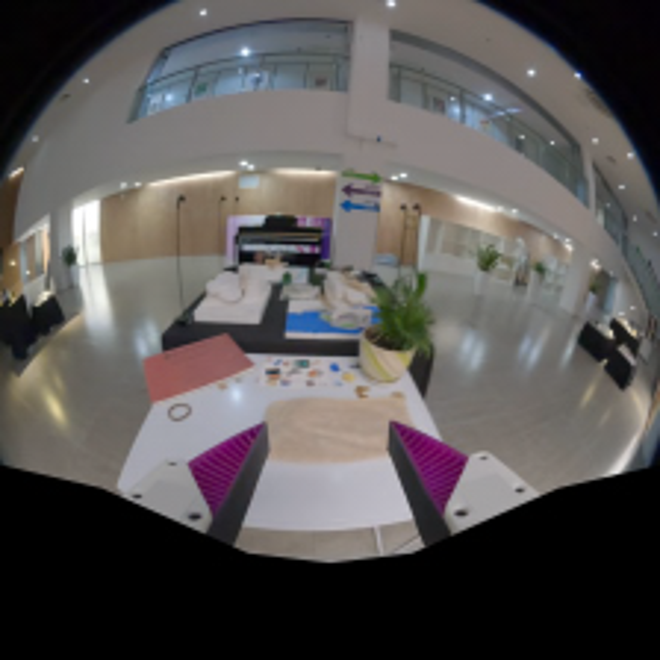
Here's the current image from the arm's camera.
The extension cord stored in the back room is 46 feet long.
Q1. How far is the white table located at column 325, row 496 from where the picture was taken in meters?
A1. approx. 0.46 m

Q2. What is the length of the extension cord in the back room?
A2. The extension cord is 46 feet long.

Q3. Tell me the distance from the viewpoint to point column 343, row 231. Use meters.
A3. approx. 3.69 m

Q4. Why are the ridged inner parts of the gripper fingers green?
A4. They aren't green; the ridged parts of the gripper fingers are purple.

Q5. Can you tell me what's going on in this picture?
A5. A gripper with two fingers reaches over a white table holding a tan cloth, a reddish flat item, a small ring and a potted plant, inside a bright, spacious hall with an upper balcony.

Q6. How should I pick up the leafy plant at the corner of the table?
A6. Grip the pot gently, not the leaves.

